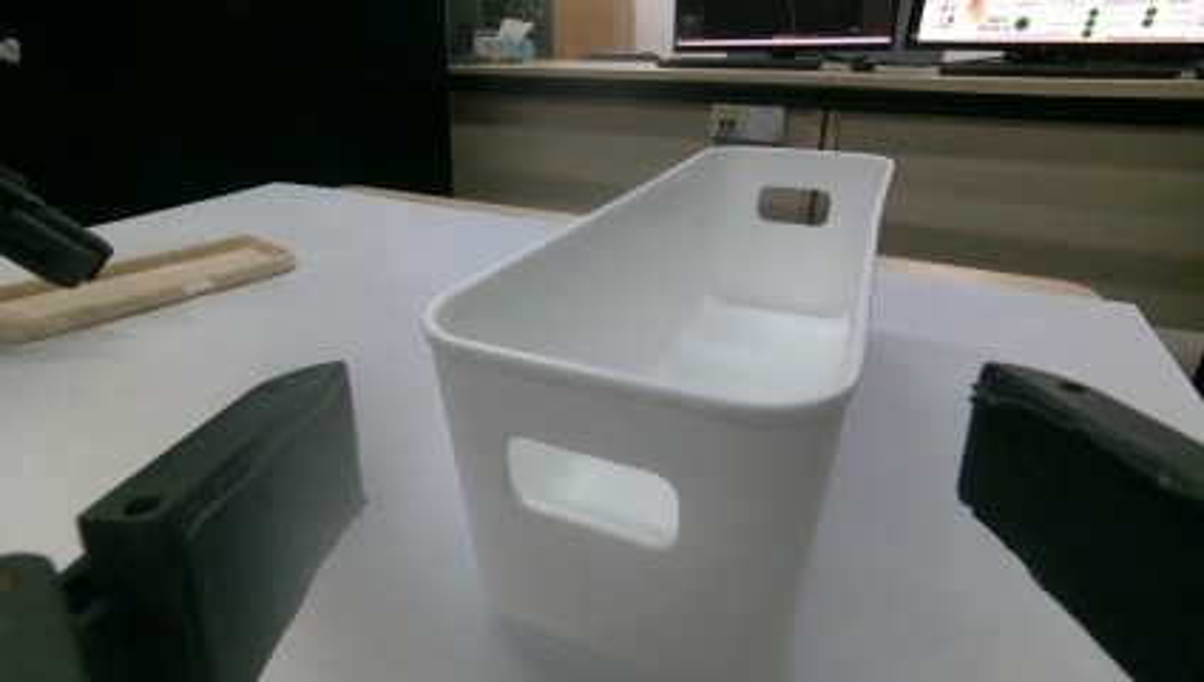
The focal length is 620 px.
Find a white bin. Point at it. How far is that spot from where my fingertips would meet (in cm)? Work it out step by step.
Where the fingertips would meet: pixel (649, 387), depth ≈ 11.2 cm
White bin: pixel (648, 350), depth ≈ 30.4 cm
Ahead = object depth - fingertip depth = 30.4 - 11.2 = 19.2 cm
Right of the fingertips ≈ 1.5 cm
Down from the fingertips ≈ -0.4 cm
Total distance = √(ahead² + right² + down²) = √(19.2² + 1.5² + (-0.4)²) = 19.3 cm
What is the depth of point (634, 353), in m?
0.288
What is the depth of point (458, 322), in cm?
15.9
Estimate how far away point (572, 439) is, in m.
0.131
